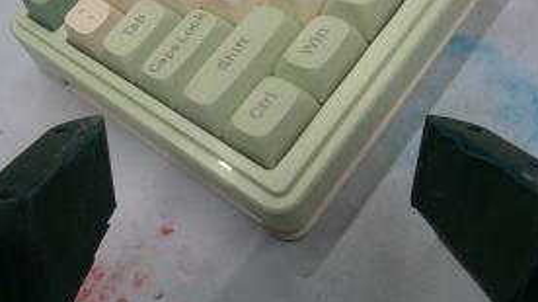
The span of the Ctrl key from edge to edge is 2.2 centimetres.
